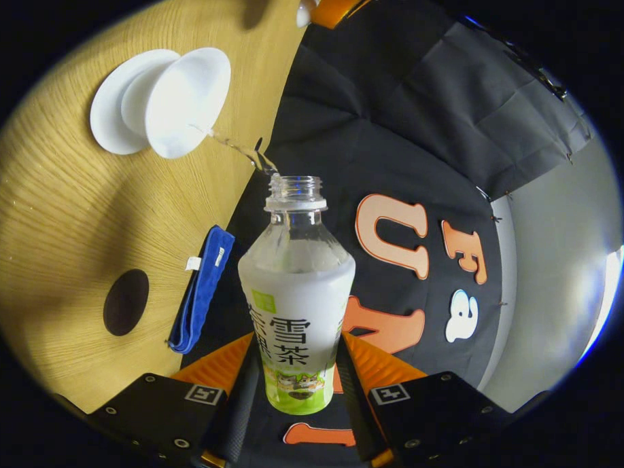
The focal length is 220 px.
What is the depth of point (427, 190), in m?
0.76
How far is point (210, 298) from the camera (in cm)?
50.3
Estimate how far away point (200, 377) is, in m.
0.07
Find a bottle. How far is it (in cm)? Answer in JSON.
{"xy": [296, 268], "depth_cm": 8.0}
